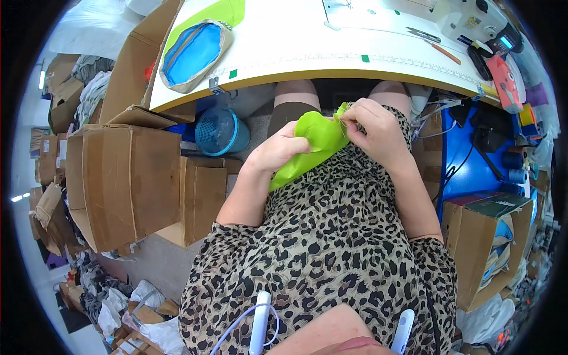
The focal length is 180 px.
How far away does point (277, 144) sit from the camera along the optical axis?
0.230 metres

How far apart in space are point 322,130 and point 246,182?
0.468ft

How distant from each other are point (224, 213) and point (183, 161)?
436mm

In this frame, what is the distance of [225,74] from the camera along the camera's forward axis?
1.109 feet

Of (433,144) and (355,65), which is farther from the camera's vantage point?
(433,144)

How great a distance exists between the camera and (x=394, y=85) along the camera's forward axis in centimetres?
43.4

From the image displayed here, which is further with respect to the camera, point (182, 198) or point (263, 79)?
point (182, 198)

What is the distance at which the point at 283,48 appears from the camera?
1.031 ft

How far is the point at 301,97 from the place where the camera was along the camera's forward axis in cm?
49.3

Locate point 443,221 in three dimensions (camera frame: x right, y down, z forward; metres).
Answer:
(0.468, 0.132, 0.393)

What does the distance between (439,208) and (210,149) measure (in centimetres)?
116.2

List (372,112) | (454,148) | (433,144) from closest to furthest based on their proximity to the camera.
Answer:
(372,112), (454,148), (433,144)

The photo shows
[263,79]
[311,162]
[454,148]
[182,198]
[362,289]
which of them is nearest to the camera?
[362,289]

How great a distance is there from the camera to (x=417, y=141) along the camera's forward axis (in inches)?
23.01

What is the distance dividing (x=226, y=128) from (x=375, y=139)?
0.895 m

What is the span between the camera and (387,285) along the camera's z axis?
0.163 m

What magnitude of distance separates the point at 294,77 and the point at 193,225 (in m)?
0.701

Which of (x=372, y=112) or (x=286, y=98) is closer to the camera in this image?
(x=372, y=112)

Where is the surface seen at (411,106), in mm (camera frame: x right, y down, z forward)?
(401, -236, 465)

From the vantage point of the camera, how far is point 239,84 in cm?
35.0

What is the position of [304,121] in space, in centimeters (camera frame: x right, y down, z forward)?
(2.0, -7.6, 23.6)

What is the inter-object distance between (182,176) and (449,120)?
0.988m

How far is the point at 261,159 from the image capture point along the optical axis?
0.253 m
